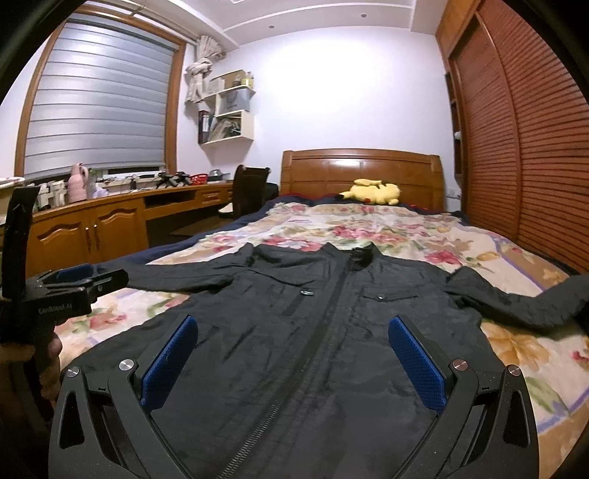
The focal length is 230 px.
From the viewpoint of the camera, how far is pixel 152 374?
58 mm

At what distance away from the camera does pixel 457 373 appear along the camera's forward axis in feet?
0.185

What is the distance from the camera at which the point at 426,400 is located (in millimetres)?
61

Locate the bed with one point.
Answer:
[405, 224]

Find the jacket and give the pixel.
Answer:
[324, 331]
